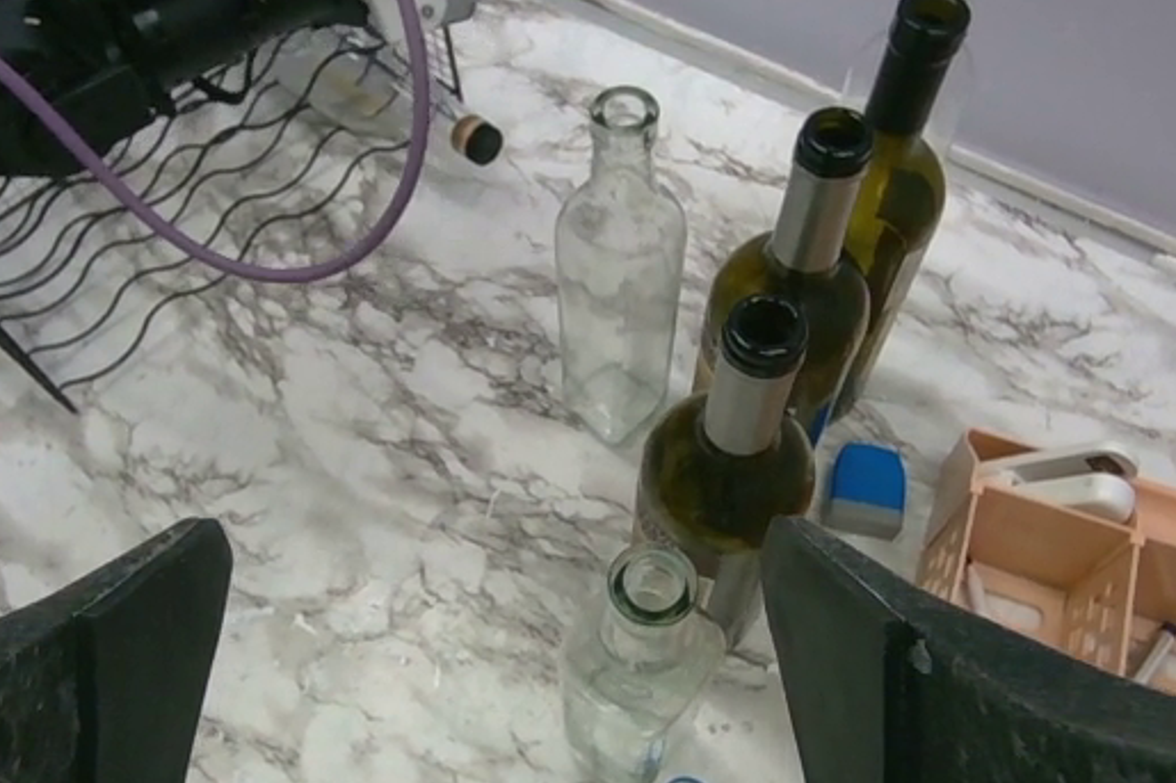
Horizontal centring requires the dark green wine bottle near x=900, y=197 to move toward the left.
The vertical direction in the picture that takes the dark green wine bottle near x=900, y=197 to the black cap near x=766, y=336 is down.
